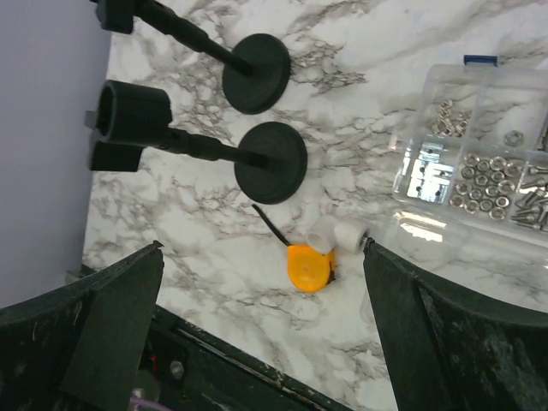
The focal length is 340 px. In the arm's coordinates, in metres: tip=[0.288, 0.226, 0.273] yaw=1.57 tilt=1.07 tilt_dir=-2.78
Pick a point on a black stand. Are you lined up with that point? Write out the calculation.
Black stand: pixel (130, 122)
Going straight down, the gripper lands at: (399, 242)
Error right in the image ≈ -0.119 m
Error up in the image ≈ 0.088 m
Image right, in the arm's axes = (cos(yaw), sin(yaw)) = (cos(1.57), sin(1.57)) = (0.001, 1.000)
Image up, in the arm's axes = (-sin(yaw), cos(yaw)) = (-1.000, 0.001)
Move = error right × image right + error up × image up = -0.119 × (0.001, 1.000) + 0.088 × (-1.000, 0.001) = (-0.088, -0.119) m
Target = tip + move = (0.288, 0.226) + (-0.088, -0.119) = (0.200, 0.107) m
Length of the move = √((-0.088)² + (-0.119)²) = 0.148 m
Lined up (within 0.02 m)? 0.148 ≥ 0.02, so no
